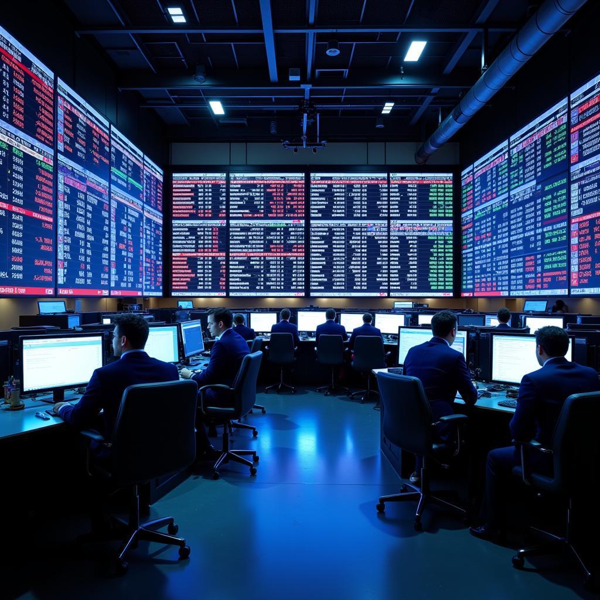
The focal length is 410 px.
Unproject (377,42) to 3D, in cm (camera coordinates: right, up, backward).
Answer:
(102, 342, -551)

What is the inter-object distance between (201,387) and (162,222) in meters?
5.71

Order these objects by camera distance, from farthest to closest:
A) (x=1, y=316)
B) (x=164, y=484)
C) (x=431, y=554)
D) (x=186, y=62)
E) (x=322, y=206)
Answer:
1. (x=322, y=206)
2. (x=186, y=62)
3. (x=1, y=316)
4. (x=164, y=484)
5. (x=431, y=554)

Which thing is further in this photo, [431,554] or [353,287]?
[353,287]

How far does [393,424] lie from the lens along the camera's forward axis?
99.3 inches

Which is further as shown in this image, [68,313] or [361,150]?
[361,150]

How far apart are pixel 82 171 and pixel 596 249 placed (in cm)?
598

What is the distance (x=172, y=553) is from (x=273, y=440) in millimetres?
1845

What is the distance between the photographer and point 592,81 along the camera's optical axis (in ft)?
14.5

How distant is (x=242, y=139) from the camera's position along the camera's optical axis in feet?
27.4

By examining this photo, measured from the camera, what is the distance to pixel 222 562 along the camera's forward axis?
202 cm

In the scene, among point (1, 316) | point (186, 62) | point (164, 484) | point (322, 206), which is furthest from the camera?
point (322, 206)

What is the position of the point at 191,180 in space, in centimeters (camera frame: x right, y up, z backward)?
(-215, 237, -820)

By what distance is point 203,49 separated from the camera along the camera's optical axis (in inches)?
233

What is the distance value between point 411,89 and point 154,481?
6462 mm

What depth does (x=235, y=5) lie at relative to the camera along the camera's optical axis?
4.93 metres

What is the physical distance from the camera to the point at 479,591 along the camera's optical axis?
6.01 ft

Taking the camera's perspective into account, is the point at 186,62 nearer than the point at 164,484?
No

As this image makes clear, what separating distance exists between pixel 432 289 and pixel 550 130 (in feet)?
11.8

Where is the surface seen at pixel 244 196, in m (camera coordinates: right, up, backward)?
(-1.10, 2.03, -8.13)

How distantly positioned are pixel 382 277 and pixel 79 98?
5691 mm

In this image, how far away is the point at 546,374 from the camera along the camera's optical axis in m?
1.97

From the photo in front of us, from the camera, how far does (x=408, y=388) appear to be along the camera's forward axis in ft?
7.56
